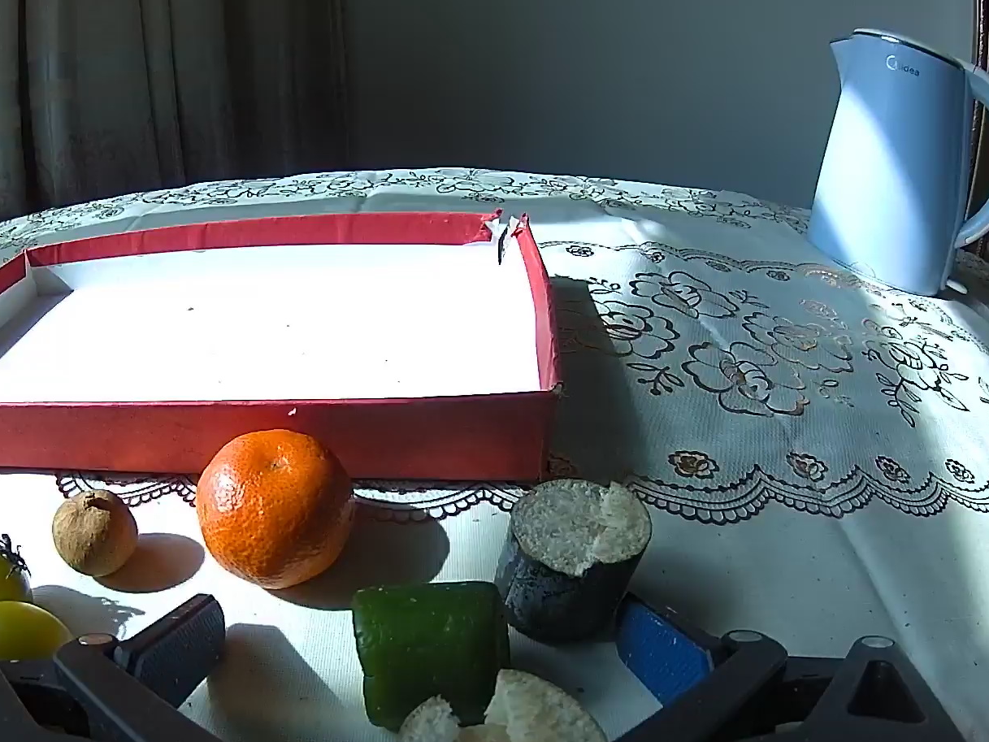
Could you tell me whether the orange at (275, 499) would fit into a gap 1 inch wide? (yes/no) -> No
